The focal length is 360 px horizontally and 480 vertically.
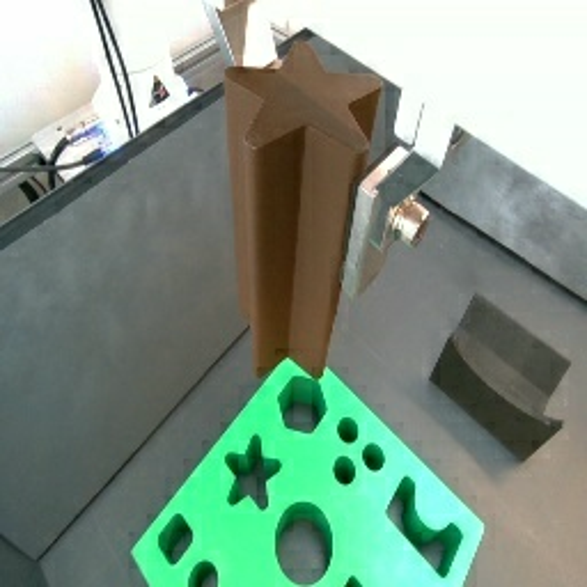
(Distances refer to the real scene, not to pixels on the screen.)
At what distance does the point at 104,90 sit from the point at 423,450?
60.7 cm

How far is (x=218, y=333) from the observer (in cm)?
46.4

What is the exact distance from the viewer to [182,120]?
0.44 m

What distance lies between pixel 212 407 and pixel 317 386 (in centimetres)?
13.3

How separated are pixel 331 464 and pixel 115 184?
0.32 meters

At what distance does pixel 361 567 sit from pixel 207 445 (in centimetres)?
19.4

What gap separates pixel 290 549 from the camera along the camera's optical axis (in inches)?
14.25

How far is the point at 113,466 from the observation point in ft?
1.30

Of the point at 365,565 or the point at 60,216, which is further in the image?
the point at 60,216

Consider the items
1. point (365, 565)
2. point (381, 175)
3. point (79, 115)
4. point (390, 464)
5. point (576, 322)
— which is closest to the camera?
point (381, 175)

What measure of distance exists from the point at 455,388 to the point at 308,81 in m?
0.38

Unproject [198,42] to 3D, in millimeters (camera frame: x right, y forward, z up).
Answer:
(-230, 929, 497)

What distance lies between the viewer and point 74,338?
374mm

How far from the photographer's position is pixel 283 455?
0.36 metres

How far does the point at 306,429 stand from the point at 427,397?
15.4 cm

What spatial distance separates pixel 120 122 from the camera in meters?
0.57

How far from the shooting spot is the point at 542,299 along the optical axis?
1.672ft

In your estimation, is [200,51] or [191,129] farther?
[200,51]

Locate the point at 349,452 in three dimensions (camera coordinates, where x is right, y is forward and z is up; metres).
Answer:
(0.063, 0.359, -0.118)

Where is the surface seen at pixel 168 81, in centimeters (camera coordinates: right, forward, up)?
(-18.8, 56.9, 25.7)

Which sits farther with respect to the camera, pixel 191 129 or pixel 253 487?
pixel 191 129

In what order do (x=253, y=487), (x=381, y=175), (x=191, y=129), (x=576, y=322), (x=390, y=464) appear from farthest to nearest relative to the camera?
(x=576, y=322) > (x=191, y=129) > (x=253, y=487) > (x=390, y=464) > (x=381, y=175)

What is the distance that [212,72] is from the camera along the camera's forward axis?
90.3cm
